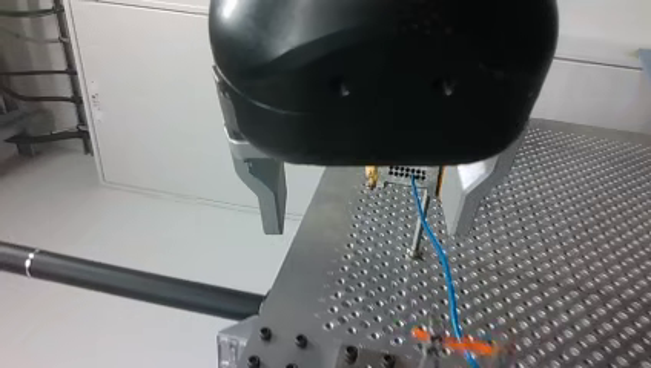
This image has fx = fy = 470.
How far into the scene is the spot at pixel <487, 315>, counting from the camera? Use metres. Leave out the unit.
0.438
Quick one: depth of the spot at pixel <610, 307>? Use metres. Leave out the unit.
0.462
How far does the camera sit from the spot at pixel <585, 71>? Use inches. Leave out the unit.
50.1
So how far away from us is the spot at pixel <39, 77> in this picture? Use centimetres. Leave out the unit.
185.9
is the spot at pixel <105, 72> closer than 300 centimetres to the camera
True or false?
true
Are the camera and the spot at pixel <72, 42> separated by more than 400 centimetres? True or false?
false
